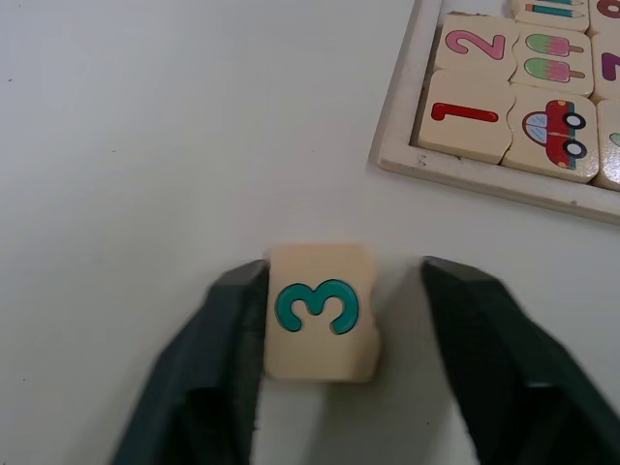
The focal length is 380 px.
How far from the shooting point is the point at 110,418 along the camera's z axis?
86 millimetres

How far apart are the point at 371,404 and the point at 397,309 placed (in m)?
0.024

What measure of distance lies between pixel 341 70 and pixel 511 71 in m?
0.061

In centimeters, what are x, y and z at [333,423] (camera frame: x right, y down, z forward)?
(0.5, 4.3, 8.6)

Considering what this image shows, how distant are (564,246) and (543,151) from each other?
0.102 feet

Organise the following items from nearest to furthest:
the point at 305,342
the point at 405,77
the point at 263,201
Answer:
the point at 305,342 < the point at 263,201 < the point at 405,77

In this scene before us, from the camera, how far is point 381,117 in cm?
12.7

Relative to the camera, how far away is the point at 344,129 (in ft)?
0.412

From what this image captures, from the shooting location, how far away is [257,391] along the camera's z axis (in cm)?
7.9

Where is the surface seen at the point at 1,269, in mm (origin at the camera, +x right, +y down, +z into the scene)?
(-85, 10, 104)

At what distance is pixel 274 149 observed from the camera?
0.400 ft

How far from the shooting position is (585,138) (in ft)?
0.389

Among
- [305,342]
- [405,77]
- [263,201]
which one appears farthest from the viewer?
[405,77]

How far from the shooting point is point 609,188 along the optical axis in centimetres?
11.2

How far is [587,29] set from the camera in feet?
0.483

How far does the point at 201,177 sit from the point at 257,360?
62 millimetres

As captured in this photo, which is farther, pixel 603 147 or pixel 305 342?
pixel 603 147

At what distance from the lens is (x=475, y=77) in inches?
5.24

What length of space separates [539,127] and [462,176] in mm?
33

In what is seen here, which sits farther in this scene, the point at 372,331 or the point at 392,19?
the point at 392,19

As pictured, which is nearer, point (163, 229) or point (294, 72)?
point (163, 229)

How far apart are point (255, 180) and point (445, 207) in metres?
0.057

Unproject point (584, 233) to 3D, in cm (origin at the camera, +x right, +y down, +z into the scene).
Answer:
(7.8, 0.0, 10.6)
